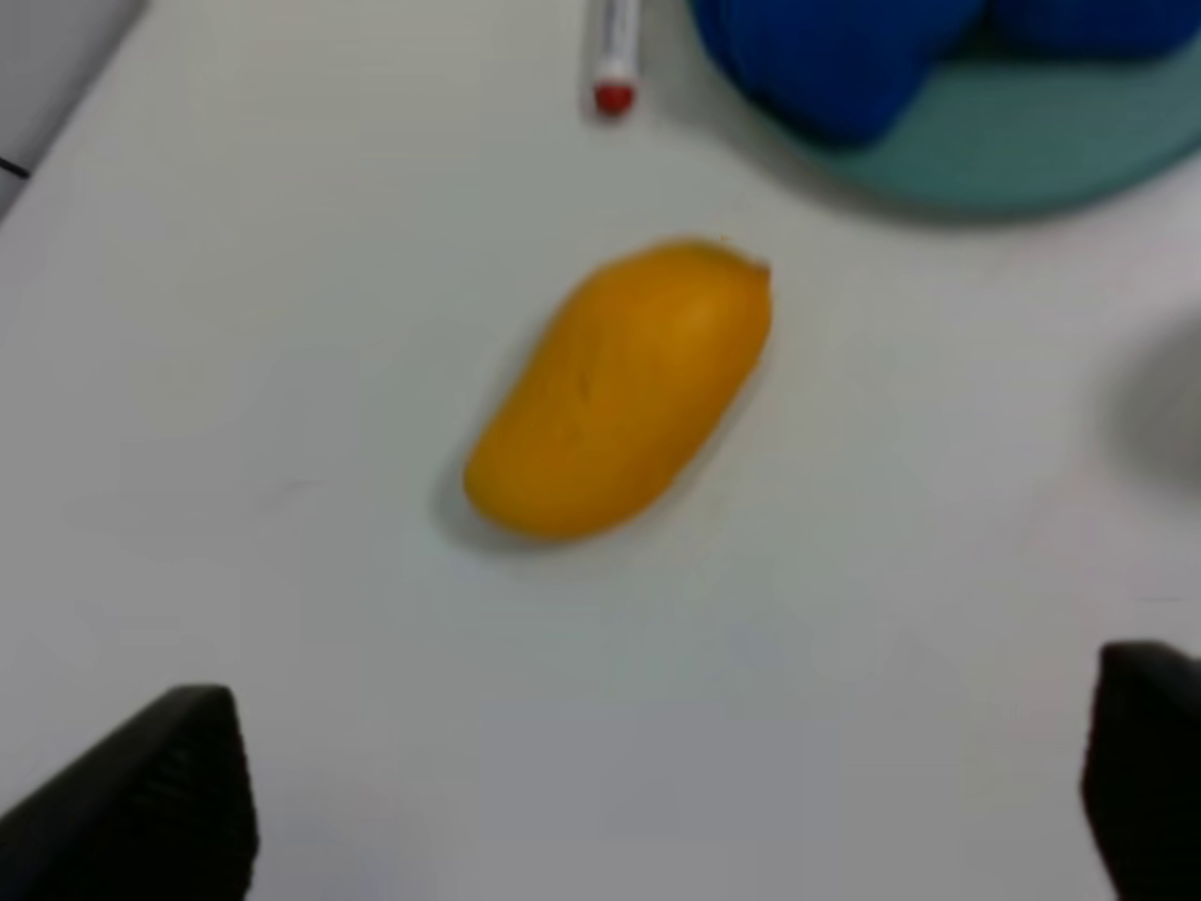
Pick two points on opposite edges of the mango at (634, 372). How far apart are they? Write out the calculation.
True span ≈ 11.3 cm
Edge pixels: (527, 536), (717, 245)
Span in the image = √((717 − 527)² + (536 − 245)²) = 348 px
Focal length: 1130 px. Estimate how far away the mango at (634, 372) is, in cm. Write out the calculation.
Distance from the camera = focal length × true span / span in the image = 1130 × 11.3 / 348 = 36.7 cm
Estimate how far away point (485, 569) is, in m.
0.416
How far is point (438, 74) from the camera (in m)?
0.437
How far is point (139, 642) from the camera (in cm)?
43.8
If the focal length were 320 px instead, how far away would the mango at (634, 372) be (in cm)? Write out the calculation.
Distance from the camera = focal length × true span / span in the image = 320 × 11.3 / 348 = 10.4 cm
